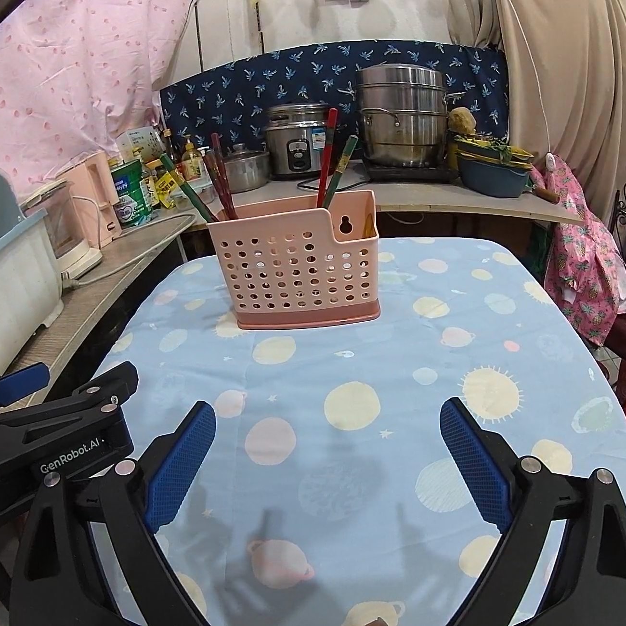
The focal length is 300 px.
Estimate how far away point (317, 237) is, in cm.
30.1
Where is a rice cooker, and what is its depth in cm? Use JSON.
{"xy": [296, 131], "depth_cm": 78.1}
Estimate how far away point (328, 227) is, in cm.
29.3
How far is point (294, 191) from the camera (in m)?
0.779
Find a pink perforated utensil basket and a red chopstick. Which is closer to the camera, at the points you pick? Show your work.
Pink perforated utensil basket: at (298, 264), depth: about 32.0 cm
Red chopstick: at (333, 111), depth: about 24.3 cm
Comparison: 24.3 < 32.0
Answer: red chopstick
